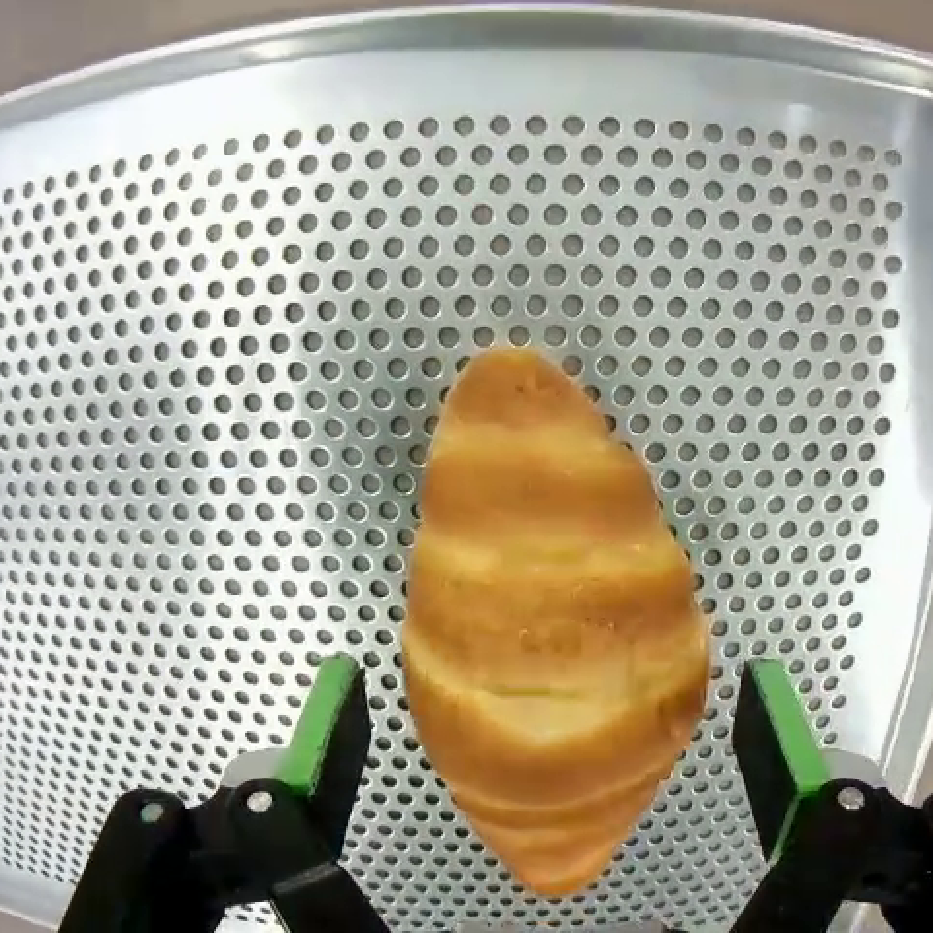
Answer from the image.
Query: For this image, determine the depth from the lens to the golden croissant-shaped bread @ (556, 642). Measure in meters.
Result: 0.130 meters
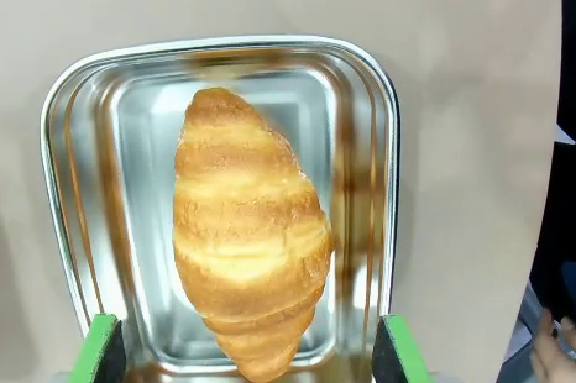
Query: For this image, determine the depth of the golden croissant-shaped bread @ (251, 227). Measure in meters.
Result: 0.169 meters
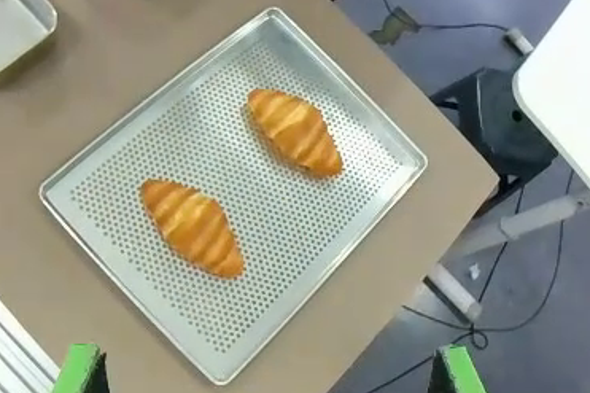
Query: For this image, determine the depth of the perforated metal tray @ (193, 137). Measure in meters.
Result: 0.694 meters
